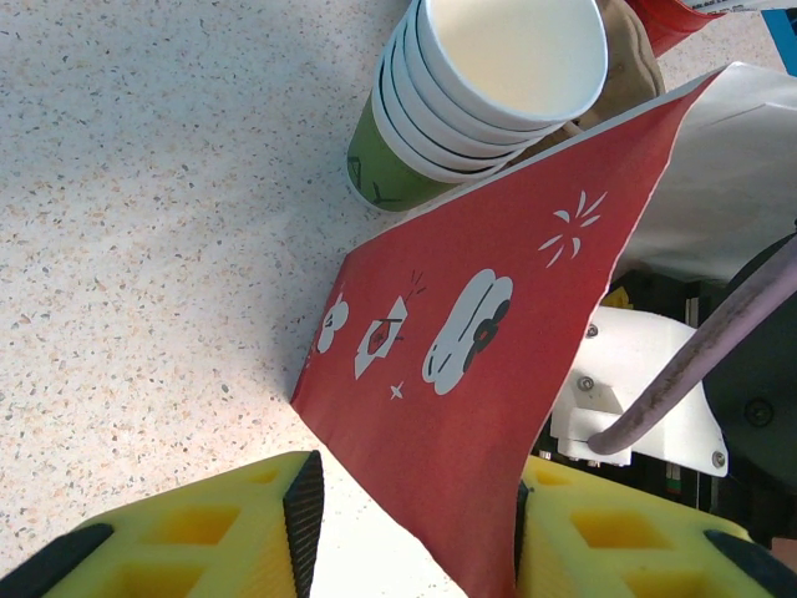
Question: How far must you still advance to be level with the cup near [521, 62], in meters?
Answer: Looks like 0.157 meters.

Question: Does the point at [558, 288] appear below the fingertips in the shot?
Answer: No.

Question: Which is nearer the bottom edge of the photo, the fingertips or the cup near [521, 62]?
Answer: The fingertips are closer to the bottom edge than the cup near [521, 62].

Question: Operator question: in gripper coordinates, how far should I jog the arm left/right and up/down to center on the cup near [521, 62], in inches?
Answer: You'd move 1.9 inches to the right and 2.7 inches up.

